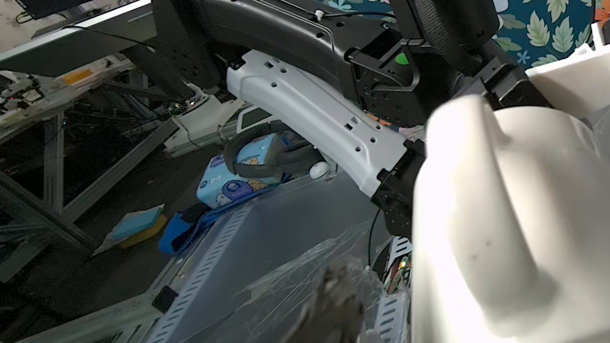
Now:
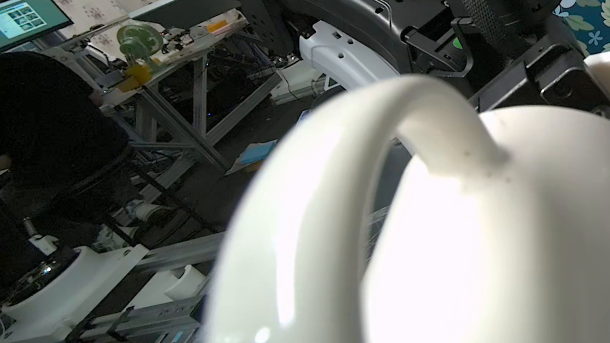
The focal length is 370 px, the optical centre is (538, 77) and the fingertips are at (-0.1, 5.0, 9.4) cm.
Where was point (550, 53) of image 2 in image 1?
[502, 70]
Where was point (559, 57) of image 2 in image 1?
[509, 72]
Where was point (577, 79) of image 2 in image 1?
[525, 87]
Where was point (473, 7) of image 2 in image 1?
[434, 34]
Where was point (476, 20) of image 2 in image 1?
[434, 44]
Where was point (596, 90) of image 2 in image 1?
[538, 94]
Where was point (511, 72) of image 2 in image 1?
[472, 86]
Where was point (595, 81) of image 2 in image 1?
[538, 88]
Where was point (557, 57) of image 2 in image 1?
[507, 73]
